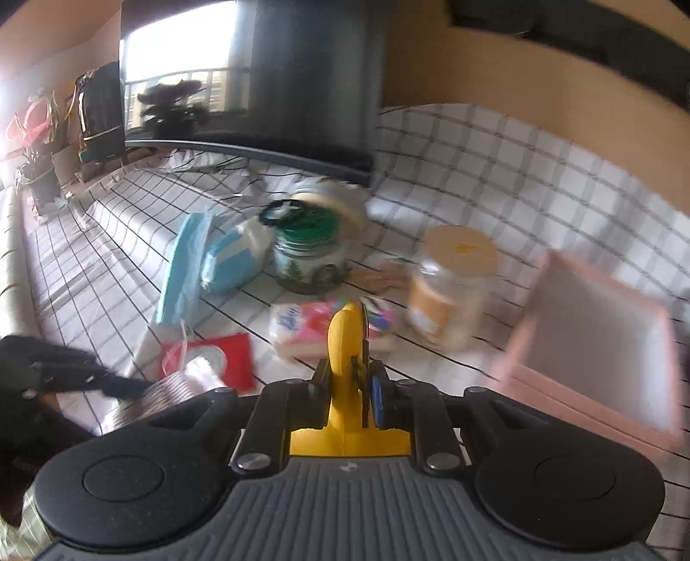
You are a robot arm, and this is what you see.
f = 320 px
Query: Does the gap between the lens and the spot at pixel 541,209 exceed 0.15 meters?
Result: yes
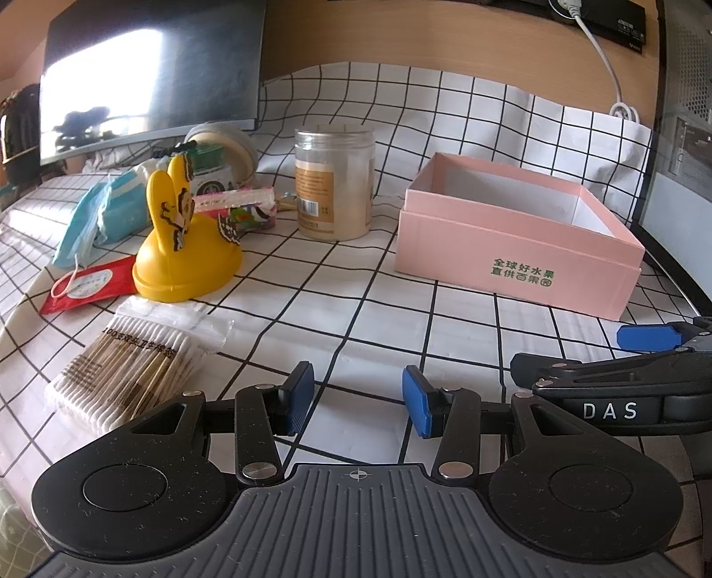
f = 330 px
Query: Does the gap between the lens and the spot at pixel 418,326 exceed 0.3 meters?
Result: no
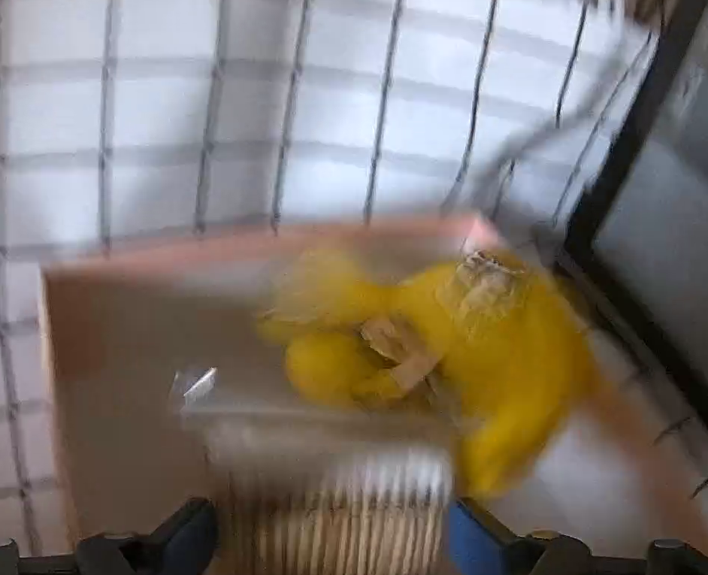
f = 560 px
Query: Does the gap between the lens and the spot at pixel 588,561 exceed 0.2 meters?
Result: no
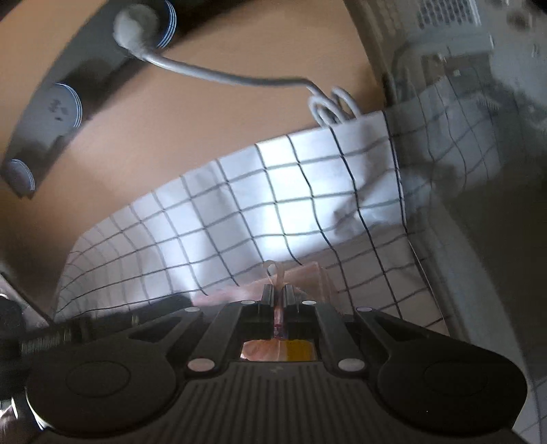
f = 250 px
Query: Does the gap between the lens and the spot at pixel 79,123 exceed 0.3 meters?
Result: no
